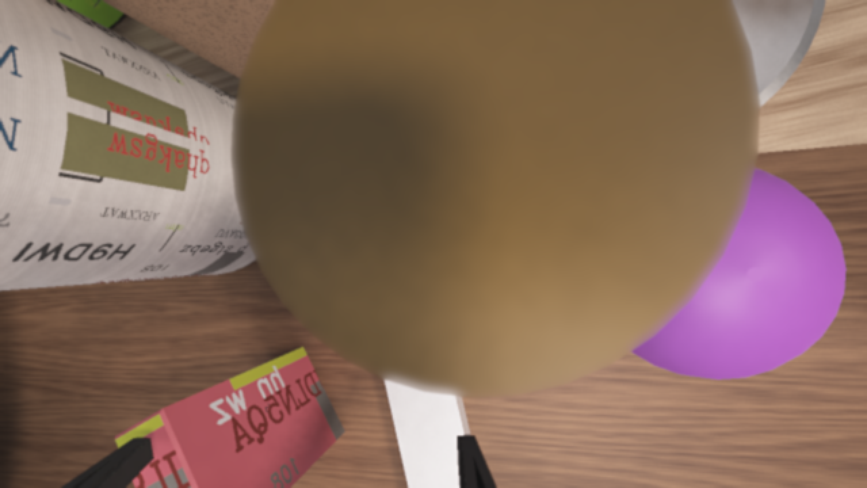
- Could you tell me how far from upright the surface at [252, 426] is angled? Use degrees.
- 0 degrees
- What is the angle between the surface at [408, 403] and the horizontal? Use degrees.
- 0 degrees
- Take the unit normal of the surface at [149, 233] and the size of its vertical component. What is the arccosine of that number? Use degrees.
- 90 degrees
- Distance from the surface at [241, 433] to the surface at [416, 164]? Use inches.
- 4.8 inches
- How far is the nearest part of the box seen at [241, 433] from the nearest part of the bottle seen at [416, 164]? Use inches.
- 2.9 inches
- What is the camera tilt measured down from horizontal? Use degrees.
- 78 degrees
